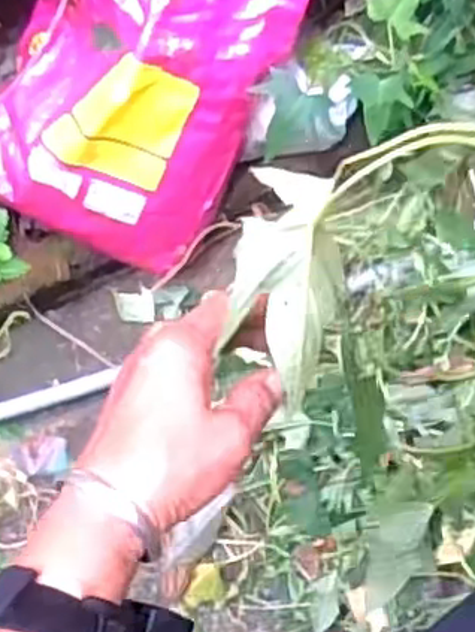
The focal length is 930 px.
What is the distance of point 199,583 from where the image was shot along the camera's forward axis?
3.902 feet

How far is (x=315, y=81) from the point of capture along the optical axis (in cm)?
113.5

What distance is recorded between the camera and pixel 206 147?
113.0cm

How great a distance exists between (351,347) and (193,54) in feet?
1.269

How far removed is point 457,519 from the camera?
1124 millimetres

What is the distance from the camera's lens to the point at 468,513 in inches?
44.01

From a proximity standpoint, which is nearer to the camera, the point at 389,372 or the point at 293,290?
the point at 293,290

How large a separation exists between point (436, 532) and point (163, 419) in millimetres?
823

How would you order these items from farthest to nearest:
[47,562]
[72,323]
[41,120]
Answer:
[72,323] > [41,120] > [47,562]

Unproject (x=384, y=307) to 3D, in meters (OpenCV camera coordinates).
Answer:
(0.182, -0.009, 1.167)

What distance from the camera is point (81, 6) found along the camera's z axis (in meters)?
1.106

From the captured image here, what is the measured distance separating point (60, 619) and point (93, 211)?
84.2 centimetres

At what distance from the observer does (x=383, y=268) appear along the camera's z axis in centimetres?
116.1

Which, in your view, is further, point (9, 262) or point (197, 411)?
point (9, 262)

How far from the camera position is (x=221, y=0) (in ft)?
3.395

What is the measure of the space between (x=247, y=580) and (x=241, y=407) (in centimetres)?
84.0

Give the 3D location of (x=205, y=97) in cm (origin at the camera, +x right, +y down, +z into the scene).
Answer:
(-3.6, -23.9, 109.5)

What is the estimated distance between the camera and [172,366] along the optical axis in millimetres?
400

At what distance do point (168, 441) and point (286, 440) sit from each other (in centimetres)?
80.6

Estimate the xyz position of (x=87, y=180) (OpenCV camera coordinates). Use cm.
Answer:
(-17.4, -15.4, 112.3)

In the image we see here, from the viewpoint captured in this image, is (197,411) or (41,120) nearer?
(197,411)

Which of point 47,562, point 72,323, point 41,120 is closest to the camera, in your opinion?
point 47,562

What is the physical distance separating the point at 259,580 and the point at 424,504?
0.243m
